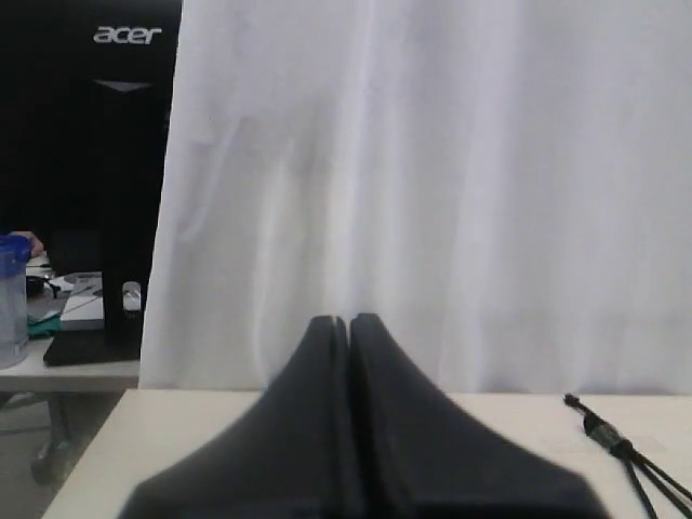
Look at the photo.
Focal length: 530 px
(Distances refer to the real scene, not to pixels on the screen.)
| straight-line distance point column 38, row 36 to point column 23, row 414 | 1786 mm. |
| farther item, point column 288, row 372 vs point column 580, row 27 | Point column 580, row 27. |
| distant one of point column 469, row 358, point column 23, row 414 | Point column 23, row 414. |
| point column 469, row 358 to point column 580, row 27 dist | 427 mm. |
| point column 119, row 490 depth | 511 mm. |
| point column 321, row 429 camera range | 71 mm. |
